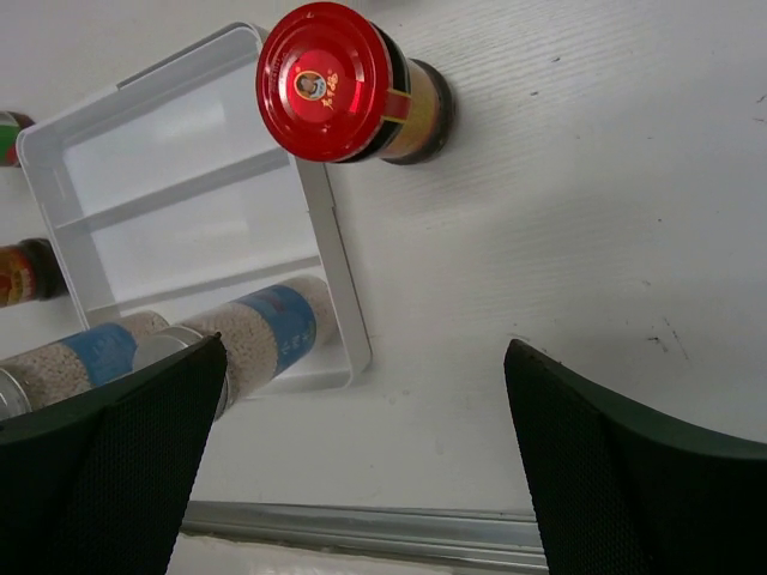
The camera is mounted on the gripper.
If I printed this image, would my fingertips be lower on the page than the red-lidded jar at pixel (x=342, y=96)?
yes
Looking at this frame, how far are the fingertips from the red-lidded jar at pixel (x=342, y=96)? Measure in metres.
0.115 metres
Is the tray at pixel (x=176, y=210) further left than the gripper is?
yes
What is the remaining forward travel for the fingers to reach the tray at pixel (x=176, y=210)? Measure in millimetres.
236 millimetres
